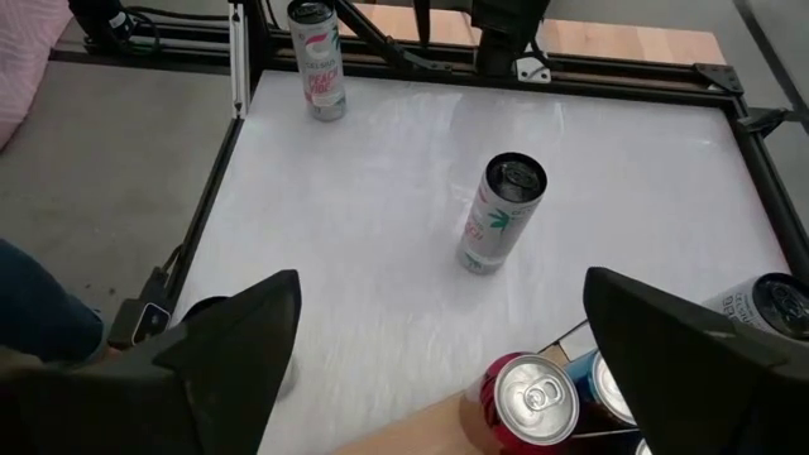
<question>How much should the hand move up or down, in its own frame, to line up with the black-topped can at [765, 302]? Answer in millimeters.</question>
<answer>109mm down.</answer>
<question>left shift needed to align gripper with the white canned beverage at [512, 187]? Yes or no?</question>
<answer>No.</answer>
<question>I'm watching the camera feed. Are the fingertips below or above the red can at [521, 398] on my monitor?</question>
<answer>Above.</answer>
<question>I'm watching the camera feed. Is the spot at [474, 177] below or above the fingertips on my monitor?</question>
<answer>Above.</answer>
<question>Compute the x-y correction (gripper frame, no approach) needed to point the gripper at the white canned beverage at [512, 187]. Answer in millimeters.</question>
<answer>83mm right, then 39mm down.</answer>
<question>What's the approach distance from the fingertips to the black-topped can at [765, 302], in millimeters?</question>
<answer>~176mm.</answer>
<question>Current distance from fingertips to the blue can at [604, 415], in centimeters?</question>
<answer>~21cm.</answer>
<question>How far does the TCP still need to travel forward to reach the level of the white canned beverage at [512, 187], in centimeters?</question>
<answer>~25cm.</answer>
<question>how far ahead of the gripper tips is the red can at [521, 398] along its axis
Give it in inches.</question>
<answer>~4in.</answer>
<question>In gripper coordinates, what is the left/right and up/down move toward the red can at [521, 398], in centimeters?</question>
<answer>6cm right, then 14cm down.</answer>
